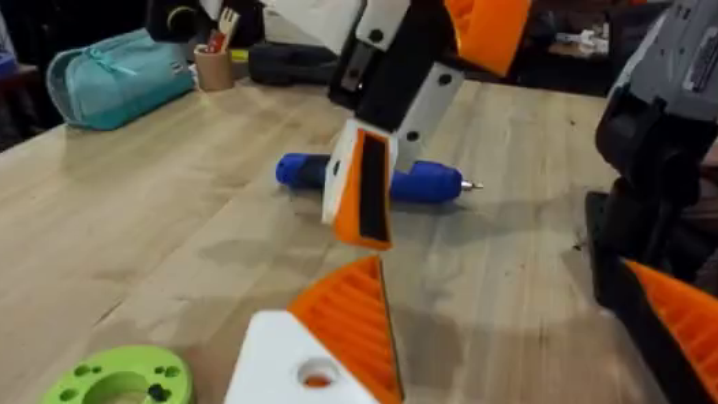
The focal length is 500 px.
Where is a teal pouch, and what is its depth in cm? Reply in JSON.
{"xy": [119, 74], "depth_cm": 68.0}
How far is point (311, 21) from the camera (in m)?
0.284
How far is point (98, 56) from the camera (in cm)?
67.0
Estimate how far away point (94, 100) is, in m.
0.661
